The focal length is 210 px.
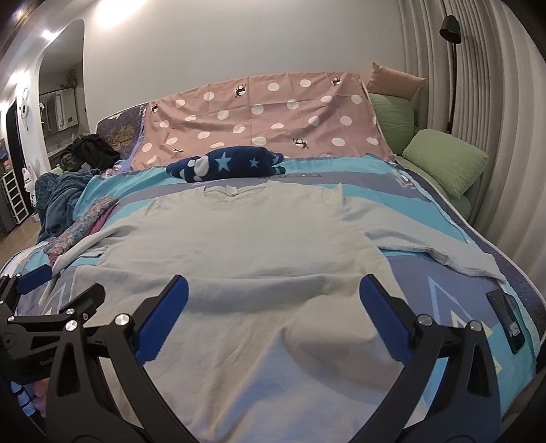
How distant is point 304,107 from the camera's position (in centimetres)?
106.0

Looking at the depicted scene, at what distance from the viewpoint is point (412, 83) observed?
951 mm

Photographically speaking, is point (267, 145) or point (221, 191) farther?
point (267, 145)

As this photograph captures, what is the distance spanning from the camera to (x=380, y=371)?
12.9 centimetres

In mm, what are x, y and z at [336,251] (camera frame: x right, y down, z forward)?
(86, 49, 275)

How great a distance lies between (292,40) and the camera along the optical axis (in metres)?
1.018

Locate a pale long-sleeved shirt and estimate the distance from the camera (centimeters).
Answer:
(246, 238), 31.6 centimeters

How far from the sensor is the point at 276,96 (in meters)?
1.081

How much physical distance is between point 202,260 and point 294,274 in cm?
12.9

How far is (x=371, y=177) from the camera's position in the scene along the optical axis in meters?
0.579

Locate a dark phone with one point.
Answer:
(508, 320)

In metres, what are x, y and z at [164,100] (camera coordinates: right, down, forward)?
(-0.729, -0.780, 1.112)

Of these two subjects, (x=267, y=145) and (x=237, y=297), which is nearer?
(x=237, y=297)

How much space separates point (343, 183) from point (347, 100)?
849mm

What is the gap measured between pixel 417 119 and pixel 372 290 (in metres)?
1.594

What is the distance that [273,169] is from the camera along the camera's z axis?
1.953 ft

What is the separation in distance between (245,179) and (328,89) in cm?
94.1

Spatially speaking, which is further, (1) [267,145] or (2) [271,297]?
(1) [267,145]

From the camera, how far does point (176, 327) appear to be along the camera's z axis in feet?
0.609
